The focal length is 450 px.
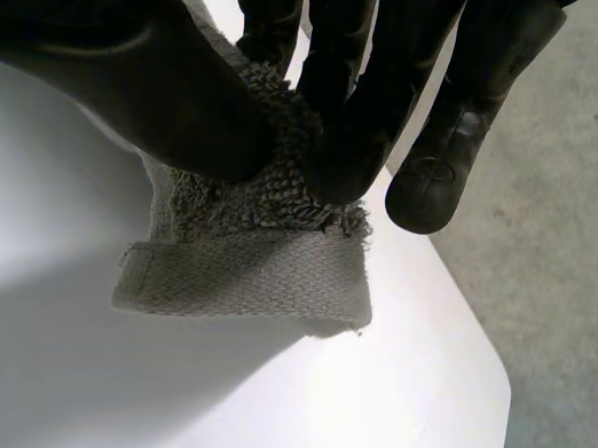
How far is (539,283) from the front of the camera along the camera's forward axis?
0.656 meters

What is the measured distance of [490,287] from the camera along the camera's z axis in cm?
68.8

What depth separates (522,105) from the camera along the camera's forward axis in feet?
2.025

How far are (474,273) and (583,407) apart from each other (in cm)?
24.3

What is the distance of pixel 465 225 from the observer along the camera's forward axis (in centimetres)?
68.6

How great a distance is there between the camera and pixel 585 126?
0.588m

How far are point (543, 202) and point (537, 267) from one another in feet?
0.309

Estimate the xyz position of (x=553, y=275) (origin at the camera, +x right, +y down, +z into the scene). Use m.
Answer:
(0.357, 0.073, 0.644)

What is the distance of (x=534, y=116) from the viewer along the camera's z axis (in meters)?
0.614

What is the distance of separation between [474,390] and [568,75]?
1.368 feet

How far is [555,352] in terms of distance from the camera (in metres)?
0.665

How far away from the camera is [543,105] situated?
607 millimetres

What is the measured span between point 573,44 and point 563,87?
51 mm

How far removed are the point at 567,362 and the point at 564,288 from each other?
0.114 meters

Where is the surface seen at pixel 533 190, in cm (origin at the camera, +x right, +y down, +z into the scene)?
(32.2, -4.6, 63.4)

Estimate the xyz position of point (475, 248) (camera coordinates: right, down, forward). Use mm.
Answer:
(264, 36, 686)

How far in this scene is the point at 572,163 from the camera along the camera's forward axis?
60.5cm

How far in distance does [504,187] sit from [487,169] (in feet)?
0.115
